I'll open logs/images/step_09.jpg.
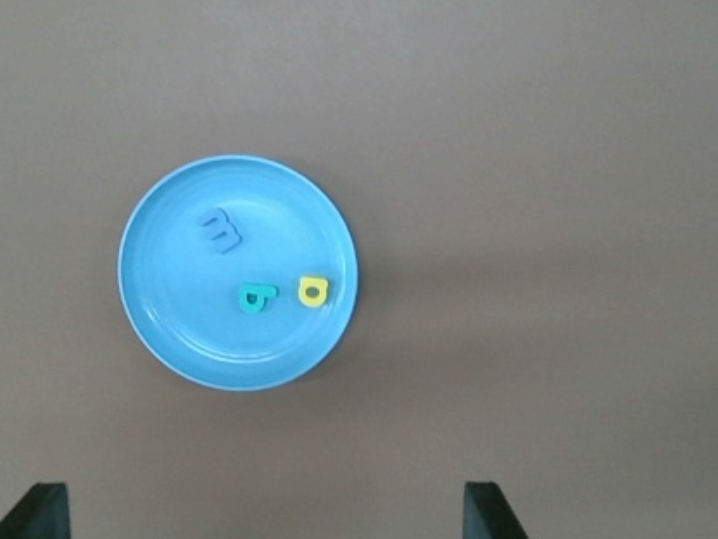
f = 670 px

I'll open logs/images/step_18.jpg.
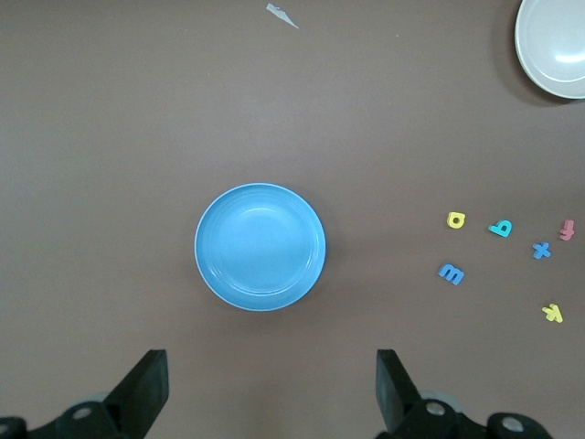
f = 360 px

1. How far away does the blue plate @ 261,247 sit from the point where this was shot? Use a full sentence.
The blue plate @ 261,247 lies at roughly 554 mm from the camera.
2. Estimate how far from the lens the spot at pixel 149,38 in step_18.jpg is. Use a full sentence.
Relative to the camera, the spot at pixel 149,38 in step_18.jpg sits at a depth of 514 mm.
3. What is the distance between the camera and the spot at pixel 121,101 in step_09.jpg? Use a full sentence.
The camera's distance to the spot at pixel 121,101 in step_09.jpg comes out to 536 mm.
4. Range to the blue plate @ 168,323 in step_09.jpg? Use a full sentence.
The blue plate @ 168,323 in step_09.jpg is at a depth of 563 mm.
